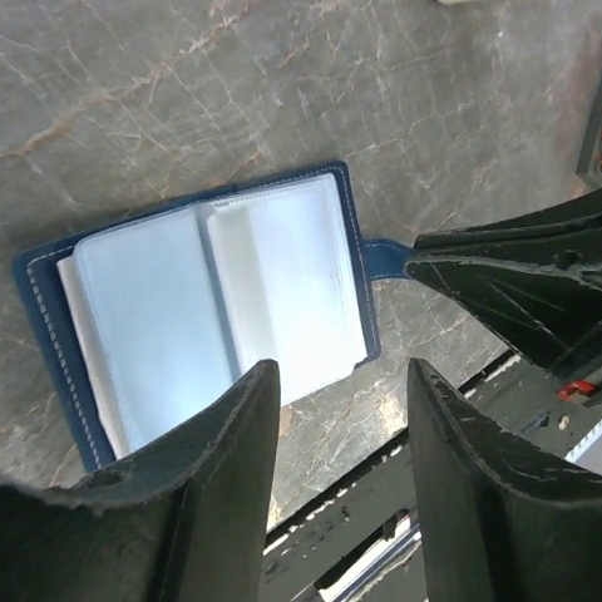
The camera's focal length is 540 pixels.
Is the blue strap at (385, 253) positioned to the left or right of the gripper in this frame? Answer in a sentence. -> To bring the tool in line with the blue strap at (385, 253), nudge it right.
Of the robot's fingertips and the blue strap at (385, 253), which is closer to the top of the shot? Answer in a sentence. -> The blue strap at (385, 253) is closer to the top edge than the robot's fingertips.
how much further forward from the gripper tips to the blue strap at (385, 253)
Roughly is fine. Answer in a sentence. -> The along-axis distance from the fingertips to the blue strap at (385, 253) works out to 0.11 meters.
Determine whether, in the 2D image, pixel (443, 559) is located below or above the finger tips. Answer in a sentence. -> In the 2D image, pixel (443, 559) is below the finger tips.
